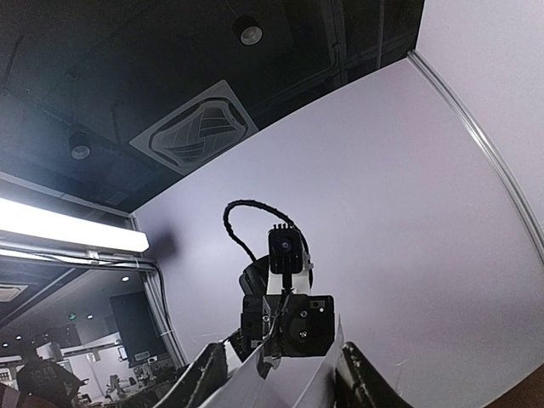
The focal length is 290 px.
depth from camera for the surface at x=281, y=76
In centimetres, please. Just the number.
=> 226.6
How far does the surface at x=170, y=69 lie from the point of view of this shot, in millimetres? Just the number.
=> 1774
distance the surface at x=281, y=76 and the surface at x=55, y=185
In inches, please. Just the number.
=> 88.4
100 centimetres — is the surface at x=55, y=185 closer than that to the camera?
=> No.
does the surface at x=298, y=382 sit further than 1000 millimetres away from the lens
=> No.
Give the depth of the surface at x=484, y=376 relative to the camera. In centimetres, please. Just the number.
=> 49.9
